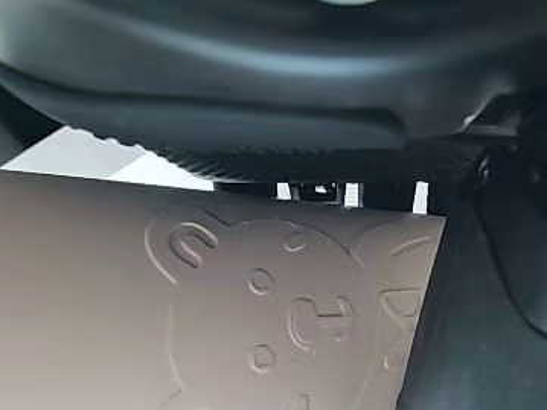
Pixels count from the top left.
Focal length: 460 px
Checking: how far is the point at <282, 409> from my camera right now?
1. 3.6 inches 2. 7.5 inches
1
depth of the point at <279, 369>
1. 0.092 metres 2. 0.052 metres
1
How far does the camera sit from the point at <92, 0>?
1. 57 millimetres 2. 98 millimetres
1
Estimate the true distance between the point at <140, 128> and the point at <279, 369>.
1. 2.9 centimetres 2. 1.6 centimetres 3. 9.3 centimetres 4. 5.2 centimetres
4
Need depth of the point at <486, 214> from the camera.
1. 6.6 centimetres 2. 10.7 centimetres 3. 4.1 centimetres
1
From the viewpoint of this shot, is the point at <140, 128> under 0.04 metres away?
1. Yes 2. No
2
